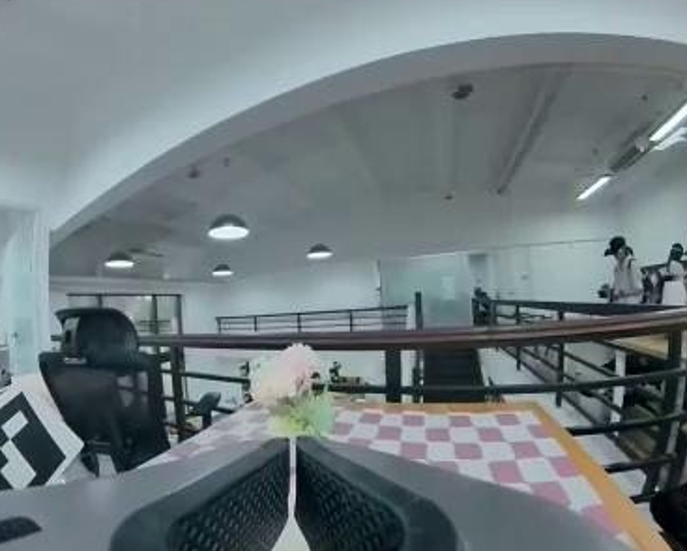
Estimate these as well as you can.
Going straight from the surface at [94, 313] to the surface at [373, 180] covers 16 ft.
Along the camera's viewing axis, the surface at [373, 180] is 16 ft out.
The surface at [450, 381] lies at roughly 16 ft from the camera.
Between the surface at [92, 178] and the surface at [178, 158], the one lying at greater depth is the surface at [92, 178].
